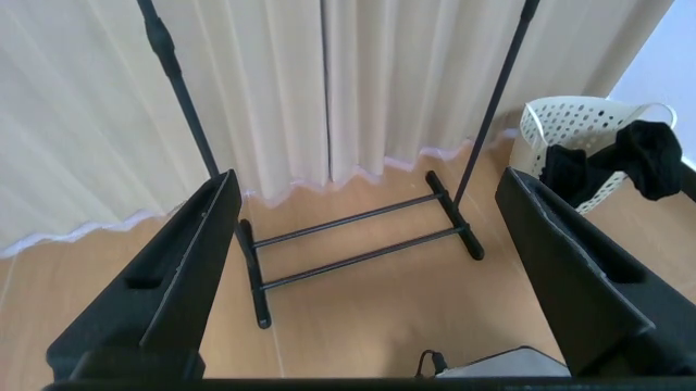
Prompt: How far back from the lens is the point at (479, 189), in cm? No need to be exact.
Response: 141 cm

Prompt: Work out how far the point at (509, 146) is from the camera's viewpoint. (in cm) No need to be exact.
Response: 157 cm

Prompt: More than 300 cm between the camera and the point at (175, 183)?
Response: no

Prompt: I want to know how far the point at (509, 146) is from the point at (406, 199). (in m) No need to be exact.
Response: 0.57 m

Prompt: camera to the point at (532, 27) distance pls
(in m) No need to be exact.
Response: 1.14 m

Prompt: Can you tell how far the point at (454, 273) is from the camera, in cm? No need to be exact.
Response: 118 cm

